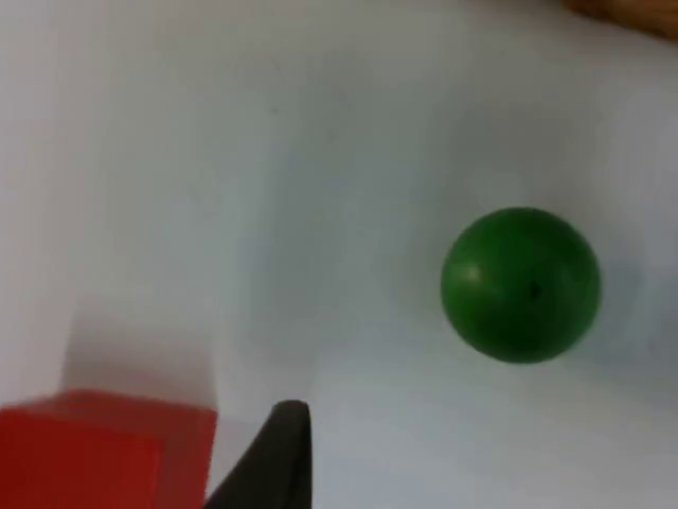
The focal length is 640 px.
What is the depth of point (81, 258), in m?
0.226
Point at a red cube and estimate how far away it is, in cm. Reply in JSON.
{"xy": [106, 451], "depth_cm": 17.2}
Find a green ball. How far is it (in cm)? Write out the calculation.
Position in the image: (521, 285)
Edges: (441, 285), (600, 285)
Apparent size = 600 - 441 = 159 px
Actual size ≈ 4.4 cm
Distance = focal length × actual size / apparent size = 640 × 4.4 / 159 = 17.7 cm
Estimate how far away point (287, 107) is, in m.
0.226
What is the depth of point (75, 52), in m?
0.236
